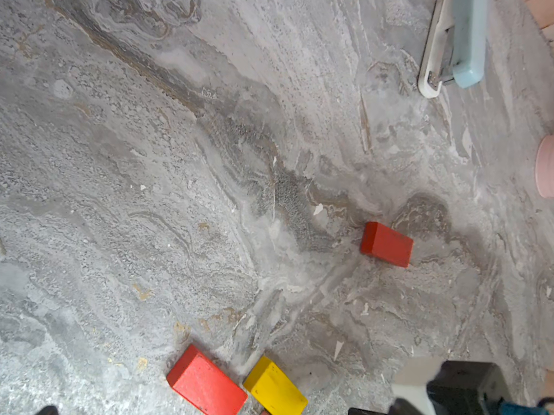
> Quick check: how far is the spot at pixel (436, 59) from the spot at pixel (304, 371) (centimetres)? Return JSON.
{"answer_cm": 32.3}
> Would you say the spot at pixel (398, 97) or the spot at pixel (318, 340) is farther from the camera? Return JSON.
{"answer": "spot at pixel (398, 97)"}
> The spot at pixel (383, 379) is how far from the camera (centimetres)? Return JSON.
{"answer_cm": 36.6}
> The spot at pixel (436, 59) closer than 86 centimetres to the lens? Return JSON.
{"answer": true}
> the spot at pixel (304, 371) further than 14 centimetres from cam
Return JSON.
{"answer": true}
